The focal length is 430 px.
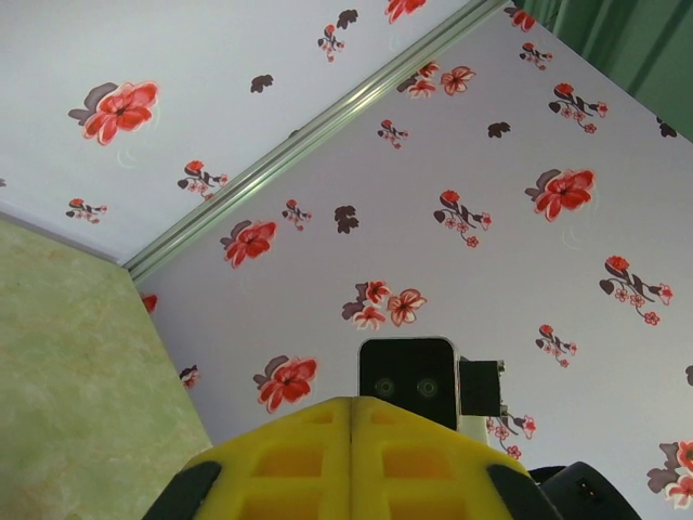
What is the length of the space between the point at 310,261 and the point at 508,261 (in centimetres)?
35.2

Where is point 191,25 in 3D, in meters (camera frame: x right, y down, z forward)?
(-0.206, -0.310, 0.559)

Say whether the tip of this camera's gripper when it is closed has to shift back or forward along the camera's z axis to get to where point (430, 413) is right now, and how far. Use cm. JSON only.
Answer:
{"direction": "forward", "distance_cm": 7.6}

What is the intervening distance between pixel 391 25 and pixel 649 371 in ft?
2.370

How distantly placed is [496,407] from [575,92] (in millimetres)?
815

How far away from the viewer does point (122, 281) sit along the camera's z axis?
29.93 inches

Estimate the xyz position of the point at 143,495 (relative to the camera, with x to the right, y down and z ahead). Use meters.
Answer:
(-0.229, 0.266, 0.475)

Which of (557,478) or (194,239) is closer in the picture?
(557,478)

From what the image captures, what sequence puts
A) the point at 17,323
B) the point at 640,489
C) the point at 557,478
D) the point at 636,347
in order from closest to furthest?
the point at 557,478
the point at 17,323
the point at 640,489
the point at 636,347

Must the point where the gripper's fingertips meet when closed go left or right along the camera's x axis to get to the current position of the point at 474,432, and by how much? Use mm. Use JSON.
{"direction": "right", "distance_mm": 50}

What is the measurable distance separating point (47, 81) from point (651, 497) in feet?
3.193

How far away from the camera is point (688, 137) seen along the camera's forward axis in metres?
0.822

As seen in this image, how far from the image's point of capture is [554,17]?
36.13 inches

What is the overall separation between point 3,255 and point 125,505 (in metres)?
0.345

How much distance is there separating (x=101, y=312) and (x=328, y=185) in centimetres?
44.8

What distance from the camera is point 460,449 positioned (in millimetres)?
69

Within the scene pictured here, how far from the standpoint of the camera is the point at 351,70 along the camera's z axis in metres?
0.803

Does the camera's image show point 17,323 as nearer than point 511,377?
Yes

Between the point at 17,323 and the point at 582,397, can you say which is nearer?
the point at 17,323

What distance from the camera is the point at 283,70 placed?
70.7 centimetres

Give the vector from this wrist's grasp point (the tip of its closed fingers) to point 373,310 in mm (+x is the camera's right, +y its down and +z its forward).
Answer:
(45, 59, 651)

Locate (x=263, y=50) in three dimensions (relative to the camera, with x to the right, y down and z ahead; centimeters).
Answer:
(-12.8, -32.4, 65.5)

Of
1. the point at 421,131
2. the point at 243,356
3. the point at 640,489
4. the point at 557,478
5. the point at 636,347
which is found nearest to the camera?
the point at 557,478

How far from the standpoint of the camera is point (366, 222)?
2.609ft

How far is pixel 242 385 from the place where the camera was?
0.754 meters

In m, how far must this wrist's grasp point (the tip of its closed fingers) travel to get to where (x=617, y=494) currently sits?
0.185

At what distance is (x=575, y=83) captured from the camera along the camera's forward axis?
31.36 inches
